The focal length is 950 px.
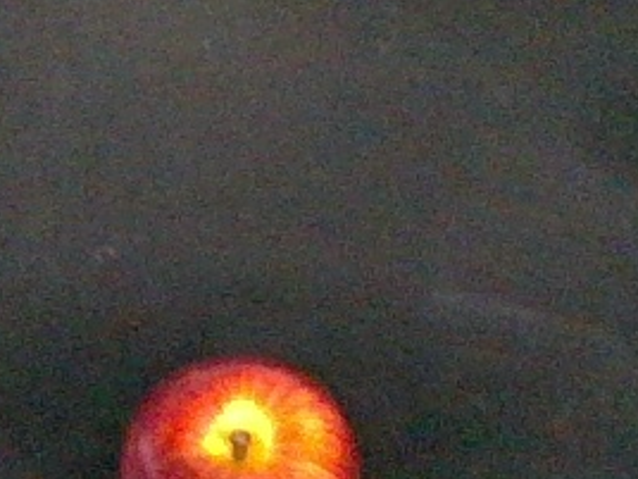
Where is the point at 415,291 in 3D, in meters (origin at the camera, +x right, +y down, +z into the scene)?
(0.039, 0.022, 0.394)

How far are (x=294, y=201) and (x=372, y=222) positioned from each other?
3.6 centimetres

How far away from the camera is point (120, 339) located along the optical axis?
374 millimetres

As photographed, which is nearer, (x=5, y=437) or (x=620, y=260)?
(x=5, y=437)

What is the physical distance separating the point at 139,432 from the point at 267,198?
15.8 cm

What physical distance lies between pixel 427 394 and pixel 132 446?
0.128 metres

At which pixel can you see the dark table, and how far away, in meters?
(227, 79), 0.461 meters

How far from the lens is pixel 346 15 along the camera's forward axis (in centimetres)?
49.1

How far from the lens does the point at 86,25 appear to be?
479mm

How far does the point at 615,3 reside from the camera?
504 mm

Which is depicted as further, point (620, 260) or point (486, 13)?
point (486, 13)

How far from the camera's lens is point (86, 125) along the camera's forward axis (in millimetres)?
440

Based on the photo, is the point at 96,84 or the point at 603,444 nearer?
the point at 603,444

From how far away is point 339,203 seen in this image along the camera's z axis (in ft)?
1.379

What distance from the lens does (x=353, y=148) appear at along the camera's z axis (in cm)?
44.0

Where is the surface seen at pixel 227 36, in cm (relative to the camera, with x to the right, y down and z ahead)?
(-4.6, -9.8, 47.9)

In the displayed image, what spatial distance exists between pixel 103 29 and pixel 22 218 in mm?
118

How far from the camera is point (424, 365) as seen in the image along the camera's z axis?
0.373 metres
